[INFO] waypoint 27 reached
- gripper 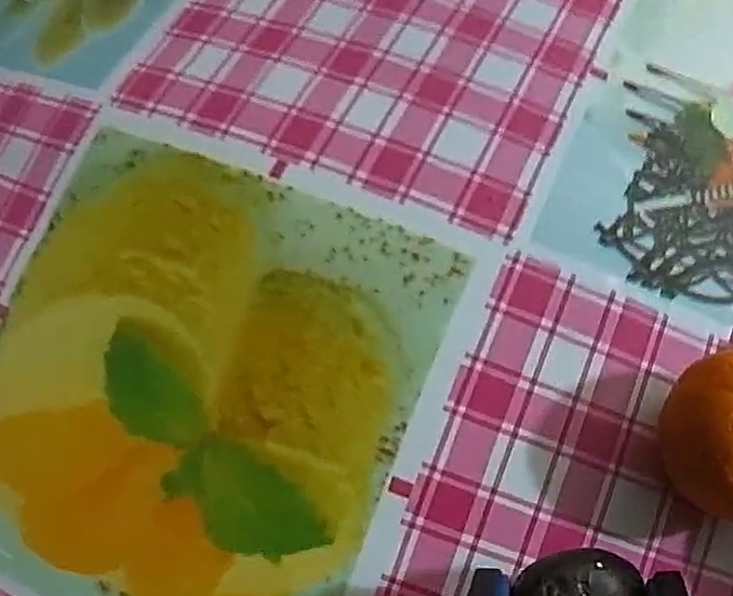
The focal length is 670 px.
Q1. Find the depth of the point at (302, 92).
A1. 0.176 meters

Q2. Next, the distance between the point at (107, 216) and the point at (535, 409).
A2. 0.121 meters

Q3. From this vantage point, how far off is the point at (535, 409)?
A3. 0.145 meters

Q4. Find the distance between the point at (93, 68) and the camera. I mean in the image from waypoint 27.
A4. 0.186 meters

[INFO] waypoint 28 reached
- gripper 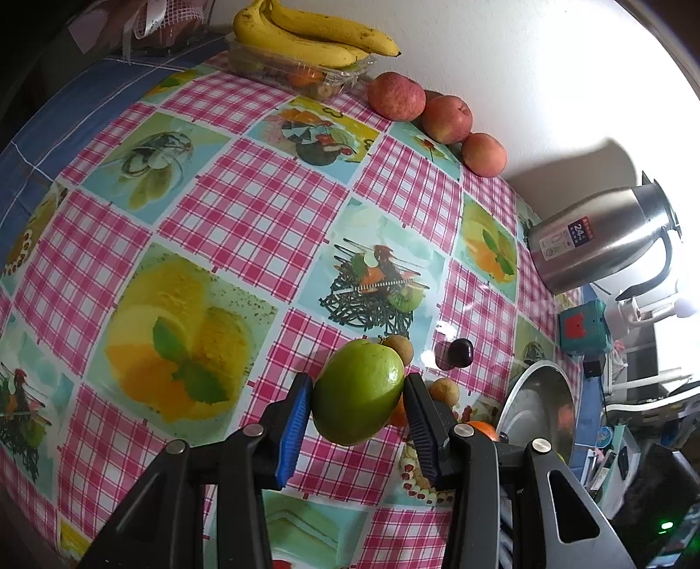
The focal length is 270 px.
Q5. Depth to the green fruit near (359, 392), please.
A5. 0.104 meters

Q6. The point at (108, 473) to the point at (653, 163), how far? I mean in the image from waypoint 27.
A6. 0.158 meters

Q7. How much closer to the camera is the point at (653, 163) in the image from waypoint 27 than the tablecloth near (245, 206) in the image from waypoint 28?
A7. 0.029 meters

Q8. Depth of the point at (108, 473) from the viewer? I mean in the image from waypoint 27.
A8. 0.146 meters

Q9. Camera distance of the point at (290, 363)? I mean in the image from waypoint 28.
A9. 0.180 meters

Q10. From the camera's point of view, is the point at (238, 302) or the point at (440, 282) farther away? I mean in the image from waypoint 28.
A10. The point at (440, 282)

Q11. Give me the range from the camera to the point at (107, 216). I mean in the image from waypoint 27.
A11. 0.168 meters

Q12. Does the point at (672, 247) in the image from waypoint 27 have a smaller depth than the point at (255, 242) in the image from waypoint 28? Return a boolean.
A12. True

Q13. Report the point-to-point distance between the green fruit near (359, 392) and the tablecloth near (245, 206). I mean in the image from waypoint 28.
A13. 0.171 meters

